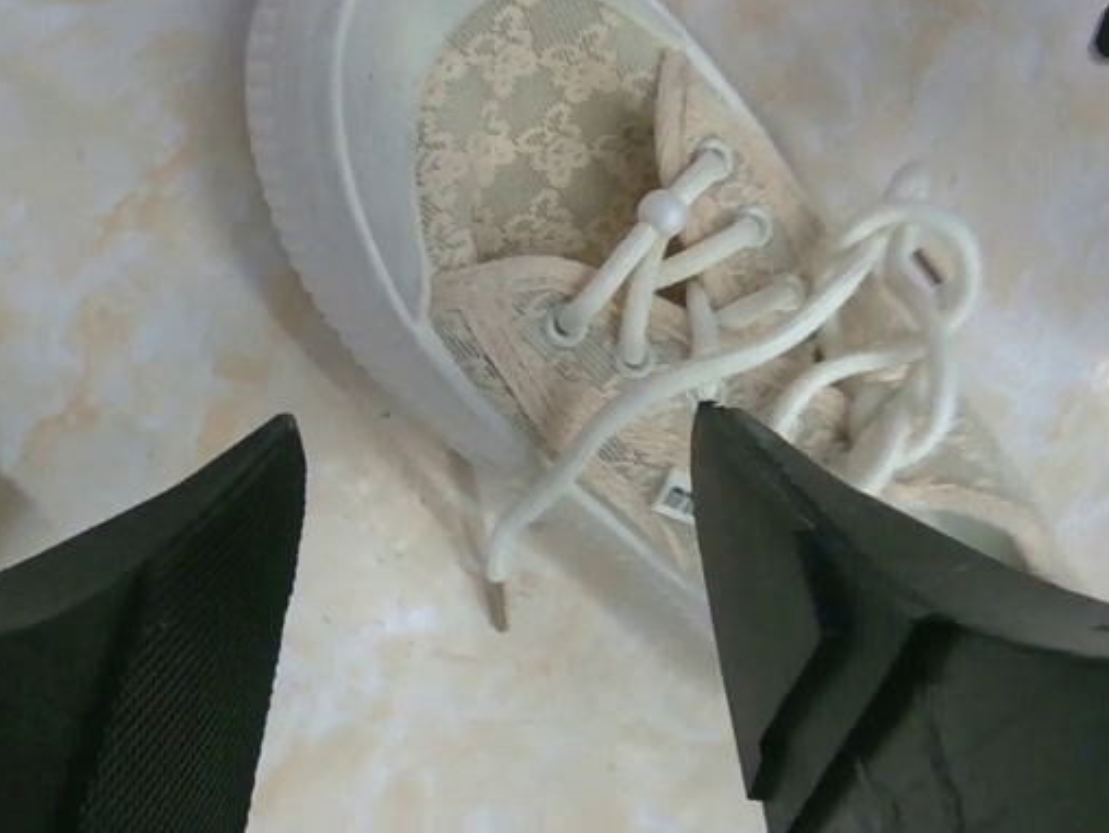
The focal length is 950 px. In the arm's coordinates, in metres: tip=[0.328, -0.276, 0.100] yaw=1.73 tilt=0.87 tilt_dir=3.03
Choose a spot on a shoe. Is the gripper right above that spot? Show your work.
Shoe: at (574, 260)
Going straight down, the gripper lands at: (447, 398)
Offset right in the picture ≈ 0.029 m
Offset up in the picture ≈ 0.028 m
Picture right, in the arm's axes = (cos(yaw), sin(yaw)) = (cos(1.73), sin(1.73)) = (-0.159, 0.987)
Picture up, in the arm's axes = (-sin(yaw), cos(yaw)) = (-0.987, -0.159)
Move = offset right · picture right + offset up · picture up = 0.029 · (-0.159, 0.987) + 0.028 · (-0.987, -0.159) = (-0.032, 0.024) m
Goal = tip + move = (0.328, -0.276) + (-0.032, 0.024) = (0.296, -0.252) m
Length of the move = √((-0.032)² + 0.024²) = 0.040 m
Lined up (within 0.02 m)? 0.040 ≥ 0.02, so no
